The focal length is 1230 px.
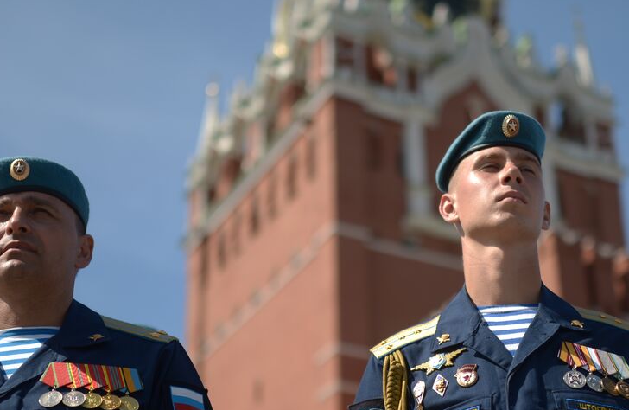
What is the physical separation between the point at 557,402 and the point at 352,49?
24884 millimetres

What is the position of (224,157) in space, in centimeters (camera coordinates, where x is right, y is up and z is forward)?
(-231, 121, 3205)

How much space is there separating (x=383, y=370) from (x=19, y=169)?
51.4 inches

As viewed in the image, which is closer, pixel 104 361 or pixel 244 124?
pixel 104 361

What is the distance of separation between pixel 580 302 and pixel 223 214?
40.4ft

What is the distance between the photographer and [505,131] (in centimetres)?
396

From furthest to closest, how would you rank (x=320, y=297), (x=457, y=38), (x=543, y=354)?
(x=457, y=38) > (x=320, y=297) > (x=543, y=354)

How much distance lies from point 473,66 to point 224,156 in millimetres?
7009

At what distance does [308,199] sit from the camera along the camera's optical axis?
26.4m

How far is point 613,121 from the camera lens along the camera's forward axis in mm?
31127

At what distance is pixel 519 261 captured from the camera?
383 cm

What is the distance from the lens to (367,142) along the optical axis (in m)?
26.8

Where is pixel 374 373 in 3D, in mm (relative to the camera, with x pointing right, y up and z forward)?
(185, -519, 3772)

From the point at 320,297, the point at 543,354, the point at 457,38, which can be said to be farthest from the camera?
the point at 457,38

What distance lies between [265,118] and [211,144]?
2.64m

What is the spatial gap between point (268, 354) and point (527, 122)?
2282 cm

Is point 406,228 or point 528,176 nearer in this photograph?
point 528,176

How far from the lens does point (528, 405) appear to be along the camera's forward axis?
11.1ft

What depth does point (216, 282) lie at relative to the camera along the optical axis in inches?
1210

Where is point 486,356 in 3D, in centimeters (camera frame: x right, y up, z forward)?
(50, -44, 355)

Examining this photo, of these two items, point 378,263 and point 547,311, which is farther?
point 378,263

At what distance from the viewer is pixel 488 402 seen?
343 cm

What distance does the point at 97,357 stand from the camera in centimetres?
374
